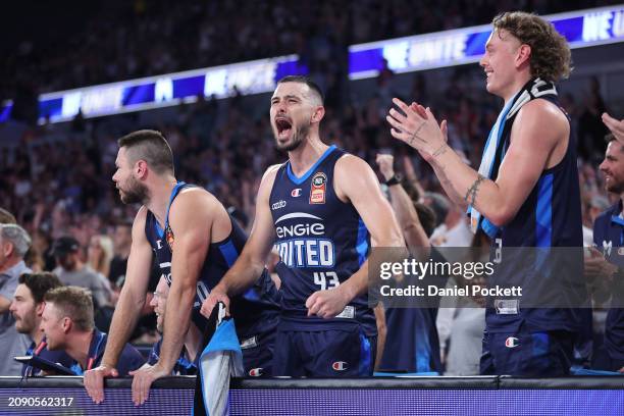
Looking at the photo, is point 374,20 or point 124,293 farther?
point 374,20

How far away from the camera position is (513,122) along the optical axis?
20.8 feet

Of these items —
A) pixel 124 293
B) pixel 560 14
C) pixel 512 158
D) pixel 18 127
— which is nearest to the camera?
pixel 512 158

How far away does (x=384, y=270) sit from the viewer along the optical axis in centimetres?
734

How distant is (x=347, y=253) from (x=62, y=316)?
10.5 feet

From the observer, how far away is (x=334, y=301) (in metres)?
6.84

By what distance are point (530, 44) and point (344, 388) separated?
1.47 m

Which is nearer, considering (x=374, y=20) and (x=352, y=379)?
(x=352, y=379)

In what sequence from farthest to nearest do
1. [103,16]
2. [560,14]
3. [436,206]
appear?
[103,16] > [560,14] > [436,206]

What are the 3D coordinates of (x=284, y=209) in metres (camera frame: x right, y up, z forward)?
(-0.12, -0.01, 7.91)

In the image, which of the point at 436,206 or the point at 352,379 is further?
the point at 436,206

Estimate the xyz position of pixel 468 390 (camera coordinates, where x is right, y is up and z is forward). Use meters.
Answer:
(0.55, -0.64, 6.14)

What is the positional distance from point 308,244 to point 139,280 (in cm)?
112

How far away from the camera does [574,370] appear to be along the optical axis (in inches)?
277

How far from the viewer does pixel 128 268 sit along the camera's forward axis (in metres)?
8.66

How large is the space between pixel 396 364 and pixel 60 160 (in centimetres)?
2279

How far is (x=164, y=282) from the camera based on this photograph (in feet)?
29.0

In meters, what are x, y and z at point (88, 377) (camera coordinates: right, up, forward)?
(-0.89, -0.68, 7.02)

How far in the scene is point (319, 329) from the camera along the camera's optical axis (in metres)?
7.72

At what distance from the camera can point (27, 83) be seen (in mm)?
39656

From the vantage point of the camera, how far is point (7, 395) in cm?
719

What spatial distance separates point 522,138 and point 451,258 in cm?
333

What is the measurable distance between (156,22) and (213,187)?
15.7 metres
